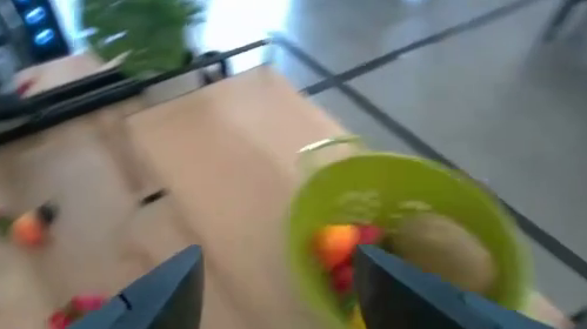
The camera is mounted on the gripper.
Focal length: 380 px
> Of the left or right border of the picture, which does the brown-green kiwi-like ball sit away from?
1) right
2) left
2)
> A scan reads the image's pixels row by row starting from the top. Which does it reach first, the brown-green kiwi-like ball or the green colander?
1) the green colander
2) the brown-green kiwi-like ball
1)
